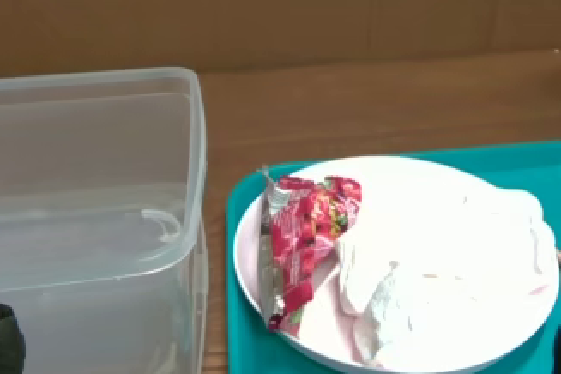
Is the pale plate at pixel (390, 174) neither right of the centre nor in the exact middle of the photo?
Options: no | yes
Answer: no
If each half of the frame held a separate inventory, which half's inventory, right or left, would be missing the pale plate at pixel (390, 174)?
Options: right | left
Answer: left
